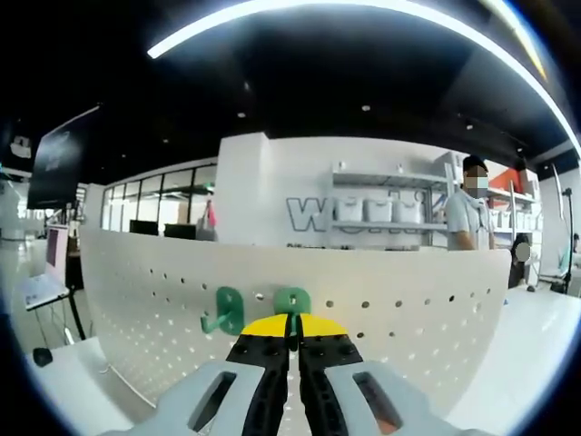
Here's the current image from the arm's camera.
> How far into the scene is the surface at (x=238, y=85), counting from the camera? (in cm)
180.8
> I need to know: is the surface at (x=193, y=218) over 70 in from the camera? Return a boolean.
true
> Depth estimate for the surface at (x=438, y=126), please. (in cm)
194.2
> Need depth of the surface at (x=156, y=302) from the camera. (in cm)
15.8
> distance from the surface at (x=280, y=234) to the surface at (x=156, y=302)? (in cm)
248.3
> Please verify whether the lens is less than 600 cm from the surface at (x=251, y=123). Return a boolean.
true
